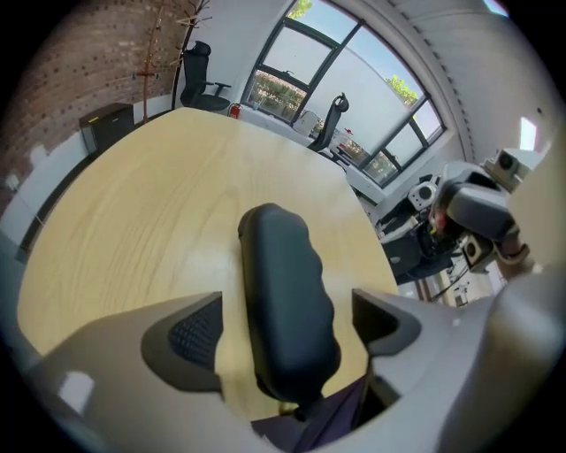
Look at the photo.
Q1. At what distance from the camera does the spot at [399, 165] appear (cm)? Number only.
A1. 209.9

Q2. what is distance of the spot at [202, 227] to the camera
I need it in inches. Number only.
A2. 4.3

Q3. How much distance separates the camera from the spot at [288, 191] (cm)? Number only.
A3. 21.1

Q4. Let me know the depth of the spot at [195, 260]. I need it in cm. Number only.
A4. 9.1

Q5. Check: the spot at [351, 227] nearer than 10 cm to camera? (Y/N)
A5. N

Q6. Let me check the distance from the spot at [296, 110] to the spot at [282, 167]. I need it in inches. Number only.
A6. 85.4

